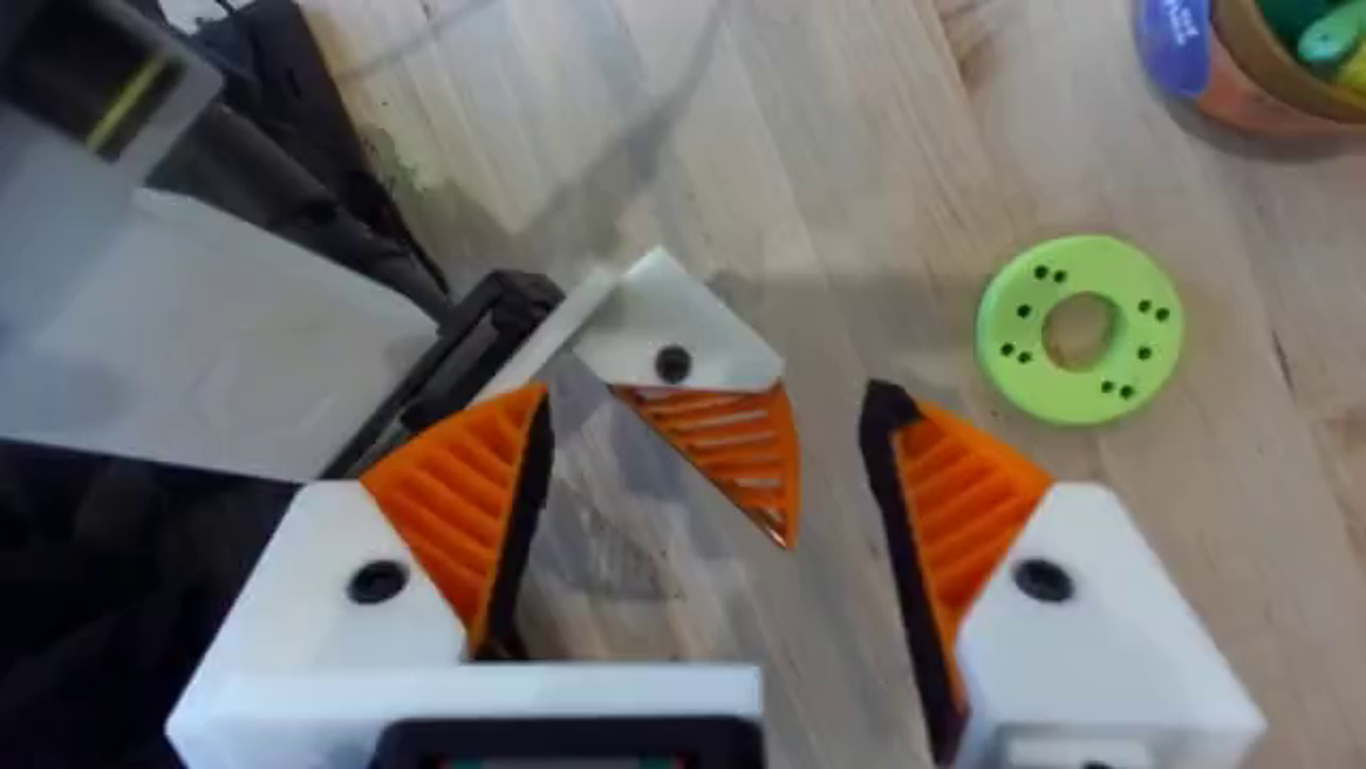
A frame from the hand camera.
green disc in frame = Yes
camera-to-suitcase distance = Not in this picture
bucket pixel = (1260, 54)
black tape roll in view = No
